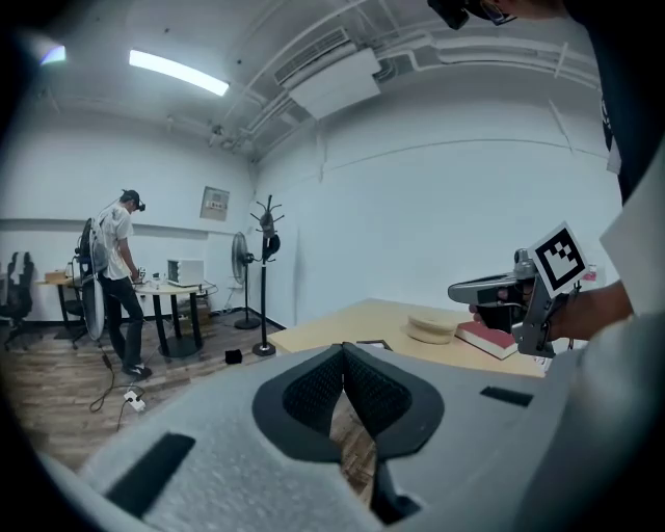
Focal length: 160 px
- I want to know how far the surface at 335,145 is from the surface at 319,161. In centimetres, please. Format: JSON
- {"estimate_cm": 26.7}
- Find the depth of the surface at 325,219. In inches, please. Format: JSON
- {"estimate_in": 65.8}
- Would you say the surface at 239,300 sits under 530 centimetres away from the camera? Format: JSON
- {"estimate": true}
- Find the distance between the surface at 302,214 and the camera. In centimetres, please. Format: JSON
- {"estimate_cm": 188.1}
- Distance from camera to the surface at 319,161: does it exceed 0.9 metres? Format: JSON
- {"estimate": true}
